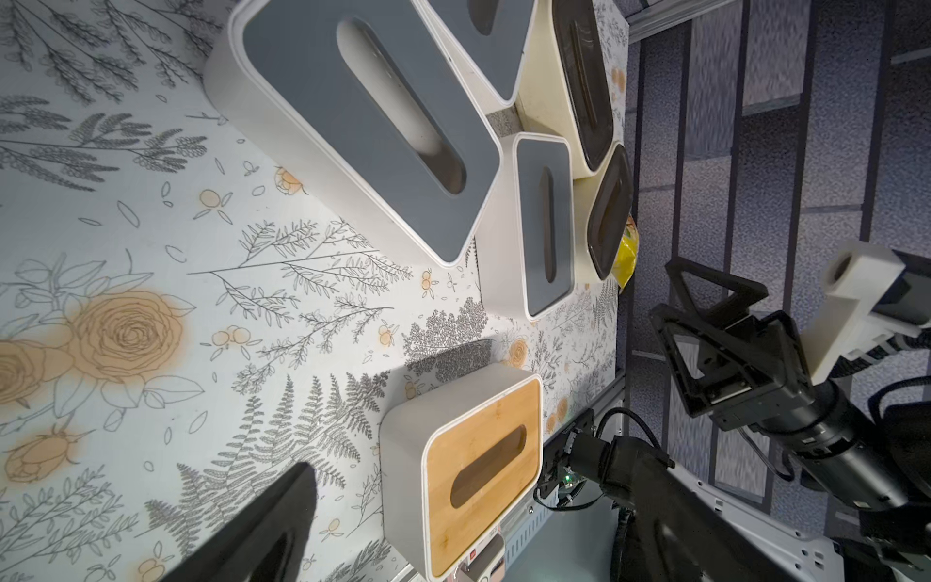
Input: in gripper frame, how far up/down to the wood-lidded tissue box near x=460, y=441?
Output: down 14.3 centimetres
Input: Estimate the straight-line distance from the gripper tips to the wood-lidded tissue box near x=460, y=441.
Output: 19.2 centimetres
